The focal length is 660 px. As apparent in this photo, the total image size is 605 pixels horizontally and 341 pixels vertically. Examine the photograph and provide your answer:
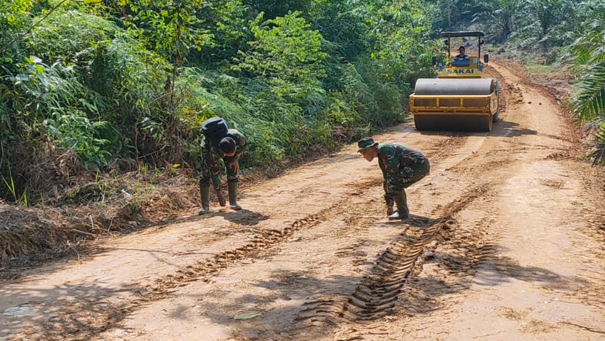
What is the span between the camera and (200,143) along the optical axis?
37.1 feet

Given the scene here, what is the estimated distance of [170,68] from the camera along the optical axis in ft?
38.6

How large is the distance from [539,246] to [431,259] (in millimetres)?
1290

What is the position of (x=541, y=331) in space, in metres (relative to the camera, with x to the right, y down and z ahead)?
(1.64, 1.11, 4.56)

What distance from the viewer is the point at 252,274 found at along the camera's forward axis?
612cm

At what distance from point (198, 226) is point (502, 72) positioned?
31.0 metres

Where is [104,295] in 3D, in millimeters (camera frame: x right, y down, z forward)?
(-1688, 1064, 5557)

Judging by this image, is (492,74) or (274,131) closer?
(274,131)

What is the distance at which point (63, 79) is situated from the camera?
9838mm

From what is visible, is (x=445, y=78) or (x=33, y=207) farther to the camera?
(x=445, y=78)

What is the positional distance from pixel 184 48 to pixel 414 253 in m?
6.01

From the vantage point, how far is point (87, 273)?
623 centimetres

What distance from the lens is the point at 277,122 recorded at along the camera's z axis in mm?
14090

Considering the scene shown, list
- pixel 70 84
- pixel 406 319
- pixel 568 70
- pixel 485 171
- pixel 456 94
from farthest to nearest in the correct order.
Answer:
pixel 568 70
pixel 456 94
pixel 485 171
pixel 70 84
pixel 406 319

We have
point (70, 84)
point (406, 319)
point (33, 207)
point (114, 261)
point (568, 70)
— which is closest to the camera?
point (406, 319)

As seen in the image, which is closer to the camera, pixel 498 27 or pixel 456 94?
pixel 456 94

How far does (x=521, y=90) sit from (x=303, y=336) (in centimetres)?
2555

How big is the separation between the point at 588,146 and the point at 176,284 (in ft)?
38.1

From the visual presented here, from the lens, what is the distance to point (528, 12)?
44647 millimetres

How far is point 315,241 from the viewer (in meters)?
7.37

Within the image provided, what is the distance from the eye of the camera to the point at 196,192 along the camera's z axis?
393 inches

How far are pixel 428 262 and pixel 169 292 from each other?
249cm

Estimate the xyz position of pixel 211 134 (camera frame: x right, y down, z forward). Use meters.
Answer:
(-1.22, -0.48, 8.77)
